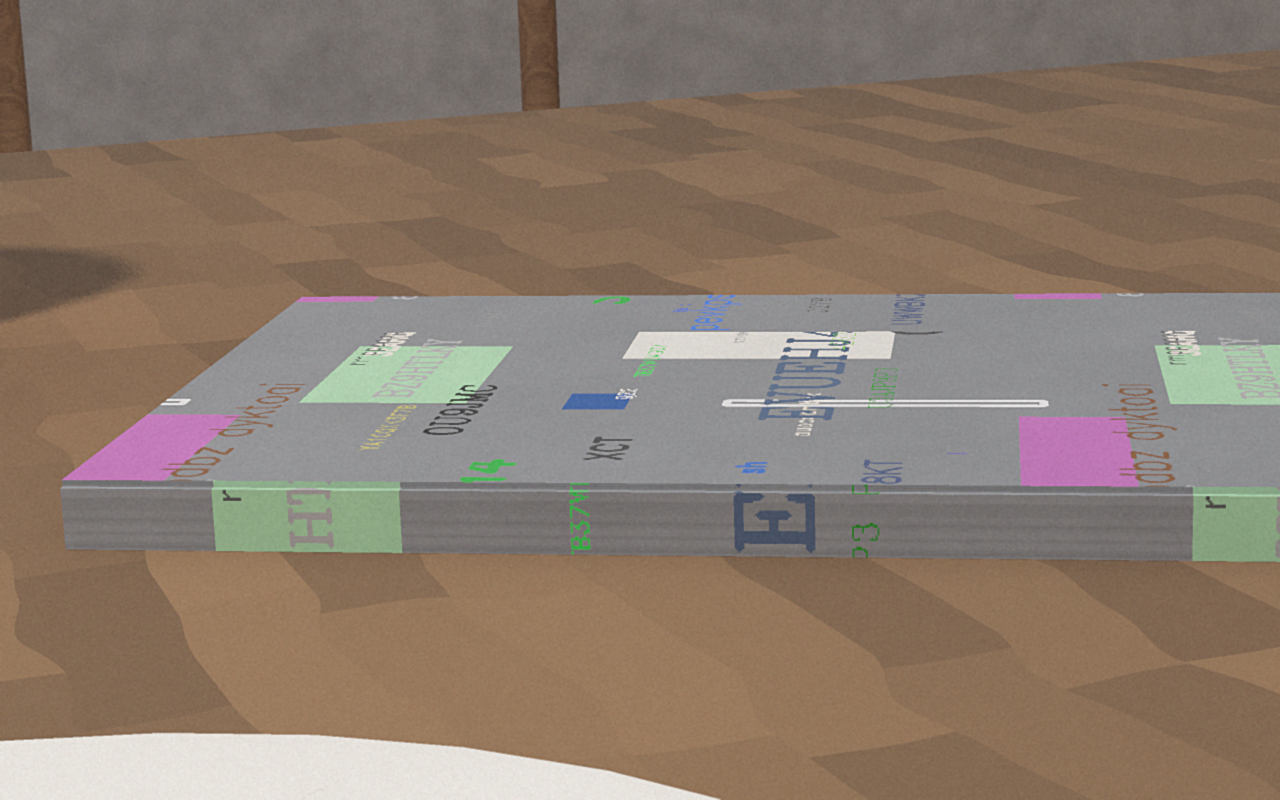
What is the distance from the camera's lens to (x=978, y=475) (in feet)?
1.141

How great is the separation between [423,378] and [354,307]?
2.47 inches

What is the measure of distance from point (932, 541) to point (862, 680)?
4.9cm

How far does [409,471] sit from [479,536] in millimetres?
15

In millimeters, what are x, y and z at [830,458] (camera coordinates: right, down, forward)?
(27, 8, 359)

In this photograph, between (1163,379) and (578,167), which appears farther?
(578,167)

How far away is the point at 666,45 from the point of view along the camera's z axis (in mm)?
3582

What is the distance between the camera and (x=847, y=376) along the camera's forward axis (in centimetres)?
40.7

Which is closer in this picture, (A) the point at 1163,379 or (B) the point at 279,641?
(B) the point at 279,641

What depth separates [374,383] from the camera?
413mm

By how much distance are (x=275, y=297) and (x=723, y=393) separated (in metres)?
0.167

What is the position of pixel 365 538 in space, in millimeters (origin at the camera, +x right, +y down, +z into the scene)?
(-38, 19, 356)

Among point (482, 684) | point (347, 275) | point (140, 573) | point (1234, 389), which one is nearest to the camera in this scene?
point (482, 684)

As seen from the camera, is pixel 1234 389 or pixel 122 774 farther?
pixel 1234 389

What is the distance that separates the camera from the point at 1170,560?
341 millimetres

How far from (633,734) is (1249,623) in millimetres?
83

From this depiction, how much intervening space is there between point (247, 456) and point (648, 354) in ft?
0.274

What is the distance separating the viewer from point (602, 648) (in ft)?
1.029

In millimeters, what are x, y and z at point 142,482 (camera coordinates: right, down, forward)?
(-70, 12, 359)

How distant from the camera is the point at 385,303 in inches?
18.77

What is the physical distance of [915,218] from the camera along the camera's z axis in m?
0.607

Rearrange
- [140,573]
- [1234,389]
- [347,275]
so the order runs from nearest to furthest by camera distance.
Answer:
[140,573], [1234,389], [347,275]

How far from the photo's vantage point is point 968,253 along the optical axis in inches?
22.10
